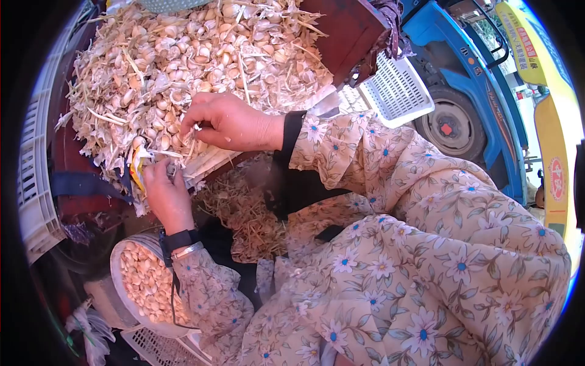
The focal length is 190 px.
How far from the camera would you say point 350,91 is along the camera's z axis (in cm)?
60.4

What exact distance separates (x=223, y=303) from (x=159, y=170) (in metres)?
0.226

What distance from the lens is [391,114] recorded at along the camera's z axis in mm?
887

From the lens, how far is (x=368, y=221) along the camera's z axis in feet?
0.649

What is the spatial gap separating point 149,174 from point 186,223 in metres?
0.101

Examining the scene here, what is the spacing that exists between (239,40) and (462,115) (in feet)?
3.302

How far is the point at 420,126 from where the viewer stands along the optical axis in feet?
2.978

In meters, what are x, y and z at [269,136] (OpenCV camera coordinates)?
(-0.041, -0.060, 0.216)

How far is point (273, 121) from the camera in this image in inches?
8.59

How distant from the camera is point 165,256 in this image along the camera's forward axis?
233 mm

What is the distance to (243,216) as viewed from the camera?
585mm

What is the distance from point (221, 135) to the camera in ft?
0.667

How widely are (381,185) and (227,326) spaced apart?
11.76 inches

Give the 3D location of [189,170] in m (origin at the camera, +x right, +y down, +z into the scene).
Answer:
(-0.213, -0.030, 0.301)

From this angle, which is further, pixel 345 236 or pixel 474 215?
pixel 345 236

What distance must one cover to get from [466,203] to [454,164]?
49 millimetres

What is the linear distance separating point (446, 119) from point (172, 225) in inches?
44.95

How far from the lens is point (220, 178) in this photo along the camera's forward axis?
0.684m

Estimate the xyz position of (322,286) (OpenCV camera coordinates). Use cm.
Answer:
(2.1, 11.1, 18.5)

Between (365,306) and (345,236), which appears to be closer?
(365,306)
